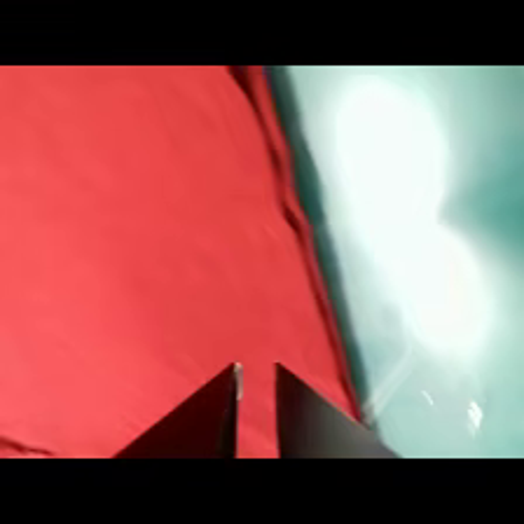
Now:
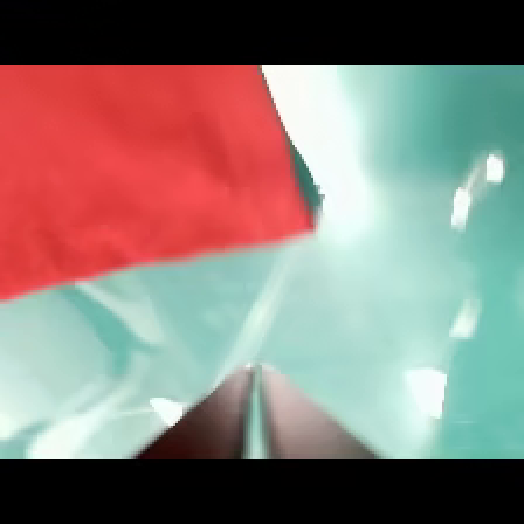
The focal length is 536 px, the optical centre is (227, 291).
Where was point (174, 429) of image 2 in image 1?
on the gripper
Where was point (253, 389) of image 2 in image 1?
moved
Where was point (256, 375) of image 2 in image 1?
moved
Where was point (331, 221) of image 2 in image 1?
[377, 399]
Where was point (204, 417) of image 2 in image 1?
on the gripper
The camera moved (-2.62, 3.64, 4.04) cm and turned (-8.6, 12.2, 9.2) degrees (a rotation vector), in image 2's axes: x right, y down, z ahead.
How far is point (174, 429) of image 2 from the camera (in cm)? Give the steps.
In image 1: it moves with the camera, so can't triangulate
Depth ≈ 14.2 cm
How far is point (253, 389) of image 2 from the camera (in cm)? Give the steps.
In image 1: it moved, so can't triangulate
Depth ≈ 18.2 cm
